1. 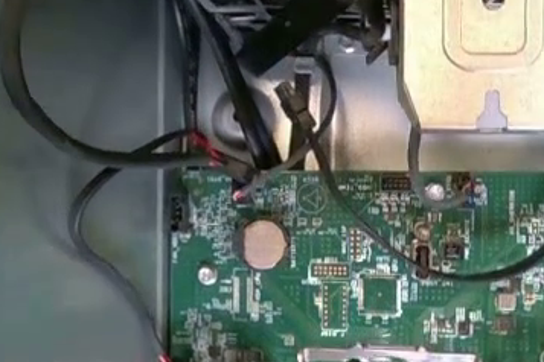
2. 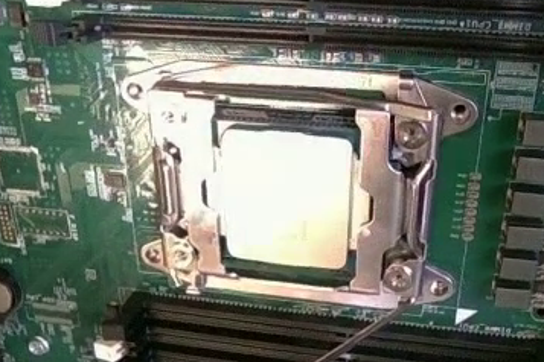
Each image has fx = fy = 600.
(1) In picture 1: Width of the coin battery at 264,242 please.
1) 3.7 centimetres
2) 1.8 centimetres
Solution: 2)
